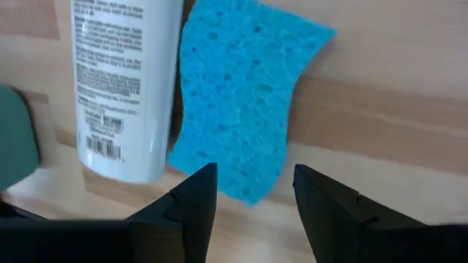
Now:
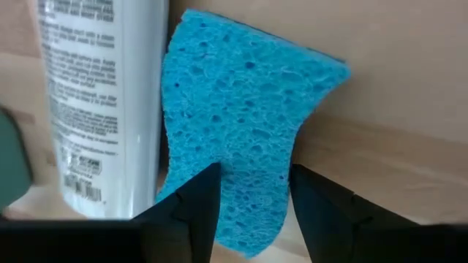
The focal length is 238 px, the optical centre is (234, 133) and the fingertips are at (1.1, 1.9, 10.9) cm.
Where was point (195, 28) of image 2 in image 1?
[213, 0]
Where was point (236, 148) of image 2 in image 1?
[243, 102]
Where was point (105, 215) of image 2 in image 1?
[122, 174]
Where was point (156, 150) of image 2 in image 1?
[170, 110]
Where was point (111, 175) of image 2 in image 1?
[131, 133]
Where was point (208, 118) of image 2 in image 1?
[220, 77]
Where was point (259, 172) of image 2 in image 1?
[262, 122]
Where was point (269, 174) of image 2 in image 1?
[271, 124]
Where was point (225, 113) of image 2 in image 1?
[235, 72]
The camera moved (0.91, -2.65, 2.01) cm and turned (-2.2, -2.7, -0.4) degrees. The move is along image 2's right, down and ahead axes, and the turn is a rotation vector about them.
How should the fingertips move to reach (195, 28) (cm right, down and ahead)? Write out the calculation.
Same point in image 1: (213, 0)
Lens distortion: small
Corrected for the turn = (213, 0) rotated by (2.2, 2.7, 0.4) degrees = (225, -12)
Shift in y = -12 - 28 = -40 px
Pixels from centre = -12 - 133 = -145 px
Depth = (focal length * move down - pixels from centre * move ahead) / shift = (238 * (-2.65) - (-145) * 2.01) / (-40) = (-630.7 - (-291.45)) / (-40) = -339.25 / (-40) = 8.5 cm
Right of the camera = (x - centre x) * depth / focal length = (195 - 234) * 8.5 / 238 = -1.4 cm
Down from the camera = (y - centre y) * depth / focal length = (28 - 133) * 8.5 / 238 = -3.8 cm
From the fingertips = (right, down, depth) - fingertips = (-1.4, -3.8, 8.5) - (1.1, 1.9, 10.9) = (-2.5, -5.7, -2.4) cm
Between the fingers? no
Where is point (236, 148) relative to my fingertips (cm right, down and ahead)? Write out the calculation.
Same point in image 1: (243, 102)
Lens distortion: small
Corrected for the turn = (243, 102) rotated by (2.2, 2.7, 0.4) degrees = (255, 93)
Shift in y = 93 - 148 = -55 px
Pixels from centre = 93 - 133 = -40 px
Depth = (focal length * move down - pixels from centre * move ahead) / shift = (238 * (-2.65) - (-40) * 2.01) / (-55) = (-630.7 - (-80.4)) / (-55) = -550.3 / (-55) = 10.0 cm
Right of the camera = (x - centre x) * depth / focal length = (236 - 234) * 10.0 / 238 = 0.1 cm
Down from the camera = (y - centre y) * depth / focal length = (148 - 133) * 10.0 / 238 = 0.6 cm
From the fingertips = (right, down, depth) - fingertips = (0.1, 0.6, 10.0) - (1.1, 1.9, 10.9) = (-1.0, -1.3, -0.9) cm
Between the fingers? maybe
